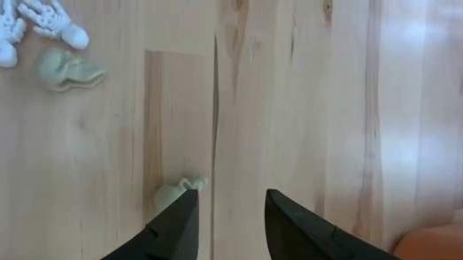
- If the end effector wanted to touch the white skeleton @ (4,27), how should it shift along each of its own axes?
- 11.6 centimeters to the left, 6.6 centimeters up, 6.4 centimeters forward.
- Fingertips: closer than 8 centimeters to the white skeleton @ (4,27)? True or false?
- False.
